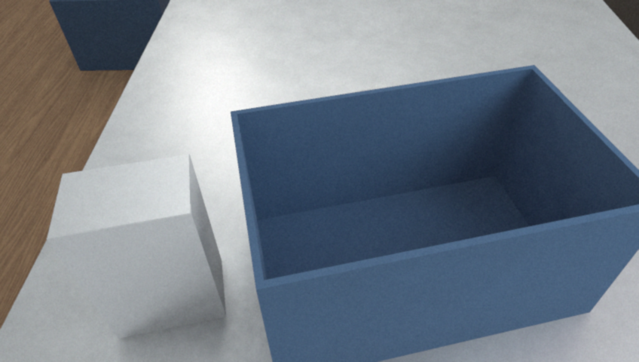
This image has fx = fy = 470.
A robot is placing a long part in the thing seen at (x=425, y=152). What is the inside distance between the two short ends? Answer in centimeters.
34.6 cm

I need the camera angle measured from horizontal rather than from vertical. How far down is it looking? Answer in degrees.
46°

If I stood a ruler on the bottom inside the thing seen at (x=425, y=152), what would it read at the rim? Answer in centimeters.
17.9 cm

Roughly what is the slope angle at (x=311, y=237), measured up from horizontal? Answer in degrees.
0°

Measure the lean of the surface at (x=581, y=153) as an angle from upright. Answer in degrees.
0°

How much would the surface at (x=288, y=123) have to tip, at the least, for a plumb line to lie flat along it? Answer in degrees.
0°

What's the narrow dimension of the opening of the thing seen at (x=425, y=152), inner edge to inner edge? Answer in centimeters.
21.3 cm

